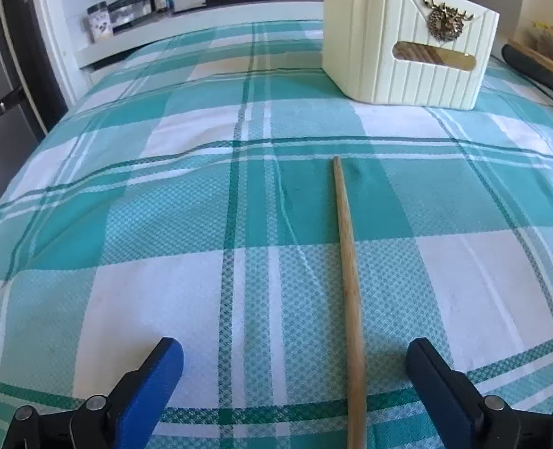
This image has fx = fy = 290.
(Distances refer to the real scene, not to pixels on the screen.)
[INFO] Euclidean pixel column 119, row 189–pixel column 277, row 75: 21 cm
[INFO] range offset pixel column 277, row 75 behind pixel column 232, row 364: 20 cm
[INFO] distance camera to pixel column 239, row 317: 12 cm
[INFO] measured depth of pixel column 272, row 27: 51 cm
